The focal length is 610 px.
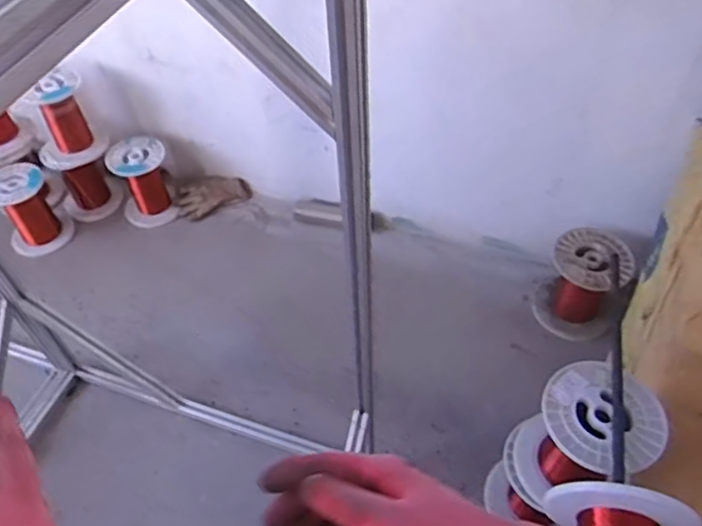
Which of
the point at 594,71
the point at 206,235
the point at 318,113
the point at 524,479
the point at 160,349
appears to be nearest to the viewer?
the point at 318,113

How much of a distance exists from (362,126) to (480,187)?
3.485 feet

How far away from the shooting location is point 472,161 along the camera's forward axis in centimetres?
161.8

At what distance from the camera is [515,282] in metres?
1.670

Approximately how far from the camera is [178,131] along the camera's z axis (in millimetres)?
1860

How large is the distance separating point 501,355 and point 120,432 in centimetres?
97.5

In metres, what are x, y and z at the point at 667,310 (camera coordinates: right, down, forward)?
(0.581, 0.086, 1.124)

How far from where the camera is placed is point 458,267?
170.4cm

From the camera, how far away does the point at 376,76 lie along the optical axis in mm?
1517

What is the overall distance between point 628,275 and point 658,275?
173mm

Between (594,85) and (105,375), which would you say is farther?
(105,375)

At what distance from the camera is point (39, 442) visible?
1484mm

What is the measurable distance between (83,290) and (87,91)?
0.587m

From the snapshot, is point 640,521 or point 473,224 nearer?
point 640,521

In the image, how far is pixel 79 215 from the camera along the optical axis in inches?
73.40

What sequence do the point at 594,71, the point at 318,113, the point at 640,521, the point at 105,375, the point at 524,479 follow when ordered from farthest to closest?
the point at 105,375
the point at 594,71
the point at 524,479
the point at 640,521
the point at 318,113

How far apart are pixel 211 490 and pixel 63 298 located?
80.2 cm

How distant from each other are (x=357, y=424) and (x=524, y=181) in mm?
814

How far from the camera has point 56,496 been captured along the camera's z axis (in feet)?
4.530

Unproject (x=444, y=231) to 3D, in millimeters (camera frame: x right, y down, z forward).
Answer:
(270, -90, 1771)

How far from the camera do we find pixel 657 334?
1.141m

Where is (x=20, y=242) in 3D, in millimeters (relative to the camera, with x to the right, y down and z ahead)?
(-962, -59, 1781)
